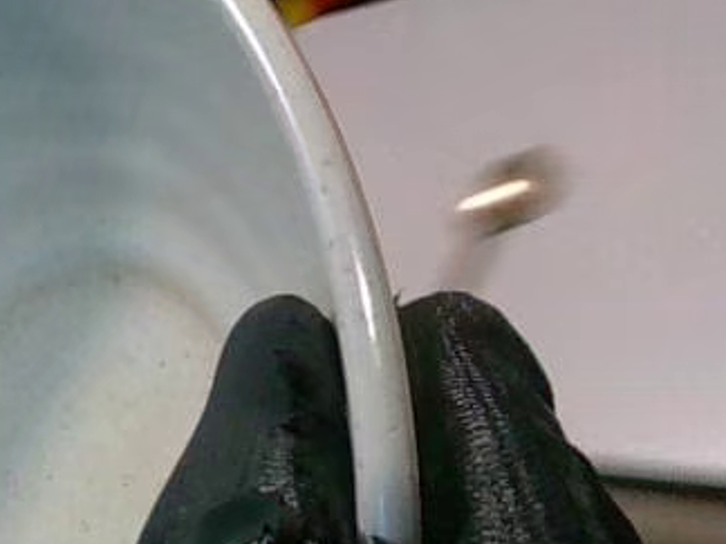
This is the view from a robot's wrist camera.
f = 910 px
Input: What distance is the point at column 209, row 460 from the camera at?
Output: about 0.073 m
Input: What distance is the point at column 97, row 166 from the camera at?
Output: about 0.126 m
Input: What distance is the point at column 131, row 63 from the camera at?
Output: about 0.113 m
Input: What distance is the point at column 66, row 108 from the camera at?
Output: about 0.124 m
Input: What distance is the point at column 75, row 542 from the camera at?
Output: about 0.130 m
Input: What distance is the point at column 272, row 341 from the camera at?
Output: about 0.079 m
